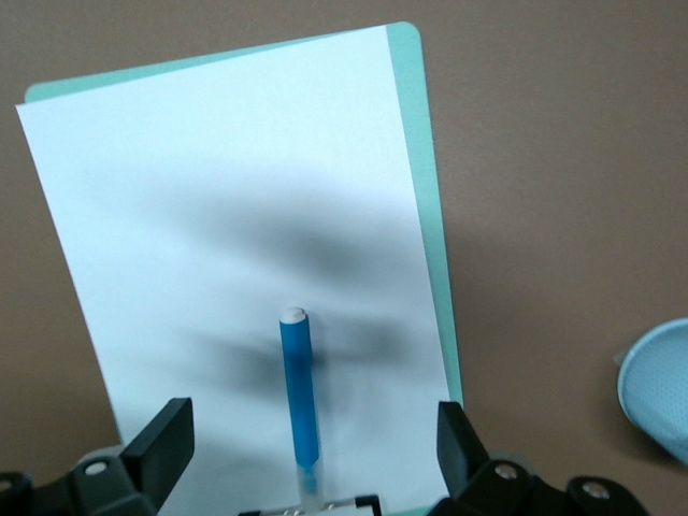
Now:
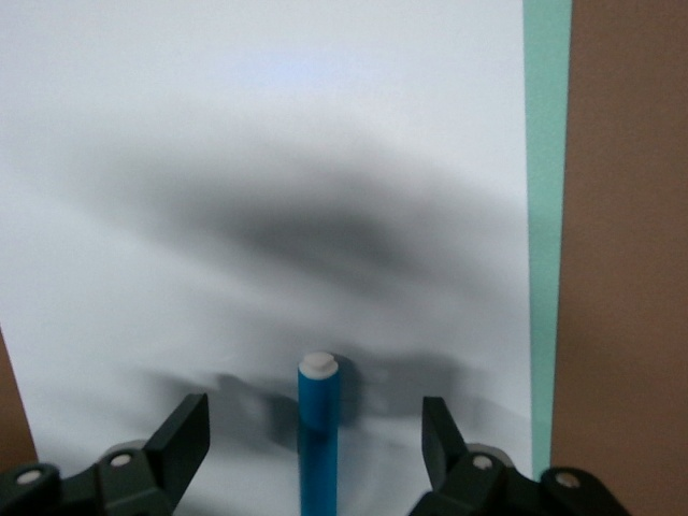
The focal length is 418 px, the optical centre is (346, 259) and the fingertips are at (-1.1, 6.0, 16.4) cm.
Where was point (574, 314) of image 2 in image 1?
[460, 269]
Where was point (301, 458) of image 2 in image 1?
[288, 382]
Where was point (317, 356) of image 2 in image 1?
[291, 309]
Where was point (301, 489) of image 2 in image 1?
[290, 409]
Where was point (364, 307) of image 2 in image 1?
[322, 276]
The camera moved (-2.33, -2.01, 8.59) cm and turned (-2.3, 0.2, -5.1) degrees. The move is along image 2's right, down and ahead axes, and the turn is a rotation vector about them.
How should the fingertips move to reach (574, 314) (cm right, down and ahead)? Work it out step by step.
In image 1: (460, 269)
Lens distortion: small
Corrected for the turn = (460, 269) rotated by (2.3, -0.2, 5.1) degrees = (458, 262)
Parallax in x = 458 − 574 = -116 px
Pixels from centre = 458 − 346 = 112 px
Depth = (focal length × move right − pixels from centre × move ahead) / parallax = (418 × (-2.33) − 112 × 8.59) / (-116) = (-973.94 − 962.08) / (-116) = -1936.02 / (-116) = 16.7 cm
Right of the camera = (x − centre x) × depth / focal length = (574 − 346) × 16.7 / 418 = 9.1 cm
Down from the camera = (y − centre y) × depth / focal length = (314 − 259) × 16.7 / 418 = 2.2 cm
Offset = (right, down, depth) − fingertips = (9.1, 2.2, 16.7) − (-1.1, 6.0, 16.4) = (10.2, -3.8, 0.3) cm
Is that point where the fingertips would close? no
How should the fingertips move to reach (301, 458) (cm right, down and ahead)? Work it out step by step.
In image 1: (288, 382)
Lens distortion: small
Corrected for the turn = (288, 382) rotated by (2.3, -0.2, 5.1) degrees = (277, 358)
Parallax in y = 358 − 458 = -100 px
Pixels from centre = 358 − 259 = 99 px
Depth = (focal length × move down − pixels from centre × move ahead) / parallax = (418 × (-2.01) − 99 × 8.59) / (-100) = (-840.18 − 850.41) / (-100) = -1690.59 / (-100) = 16.9 cm
Right of the camera = (x − centre x) × depth / focal length = (301 − 346) × 16.9 / 418 = -1.8 cm
Down from the camera = (y − centre y) × depth / focal length = (458 − 259) × 16.9 / 418 = 8.0 cm
Offset = (right, down, depth) − fingertips = (-1.8, 8.0, 16.9) − (-1.1, 6.0, 16.4) = (-0.7, 2.0, 0.5) cm
Is that point where the fingertips would close? no
